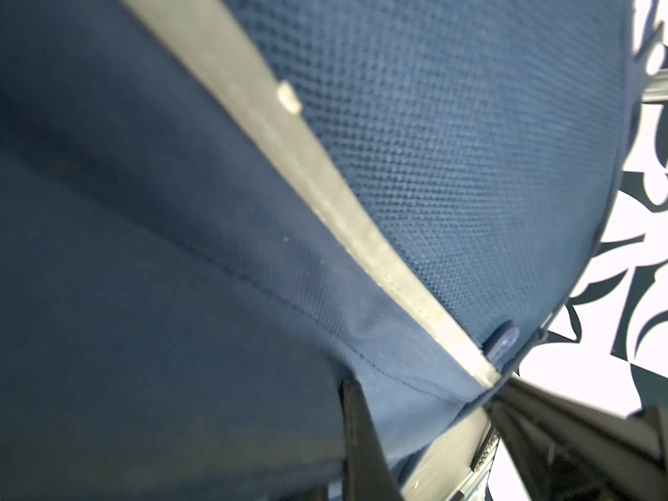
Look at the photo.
| the surface at <364, 455> distance from the backpack at <463, 174> | 0.063 meters. |
| real distance the surface at <650, 279> to the surface at <612, 315> | 0.085 meters. |
| the surface at <604, 473>–the surface at <295, 481> distance | 0.163 meters. |
| viewer distance to the backpack at <463, 174> | 0.064 meters. |
| camera-to-surface at <654, 226> distance | 0.530 meters. |
| distance between the surface at <654, 226> and the surface at <311, 404> | 0.756 meters. |
| the surface at <650, 279> distance from lens | 0.530 meters. |
| range offset the surface at <604, 473> behind the surface at <364, 455> | 0.074 meters. |
